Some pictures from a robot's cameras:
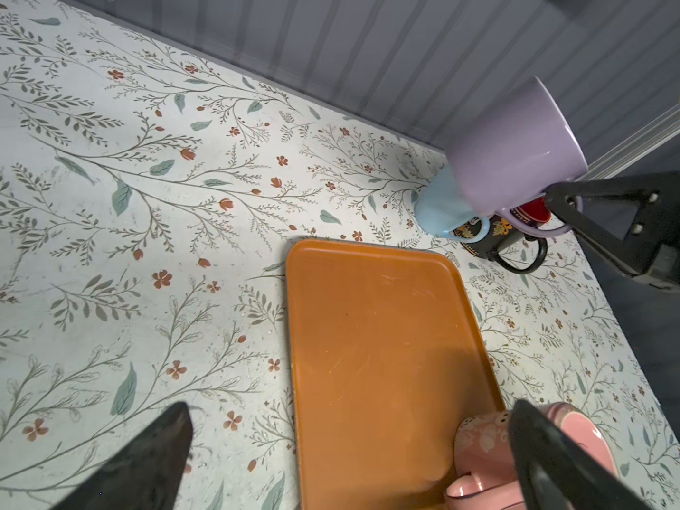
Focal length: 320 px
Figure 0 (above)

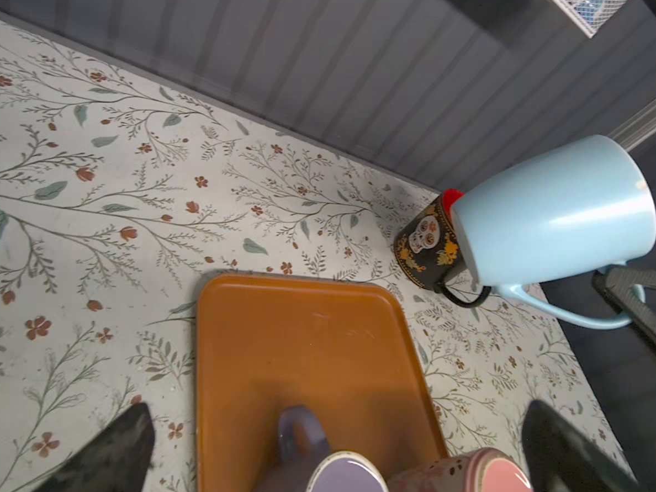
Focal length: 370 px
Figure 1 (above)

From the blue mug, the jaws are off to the left as seen in the photo.
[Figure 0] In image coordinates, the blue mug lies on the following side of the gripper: right.
